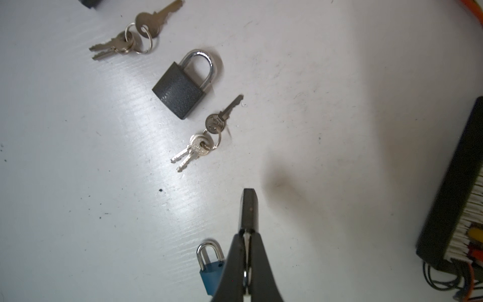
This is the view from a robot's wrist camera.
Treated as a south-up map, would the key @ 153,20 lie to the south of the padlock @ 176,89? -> yes
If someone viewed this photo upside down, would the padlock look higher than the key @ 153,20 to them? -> yes
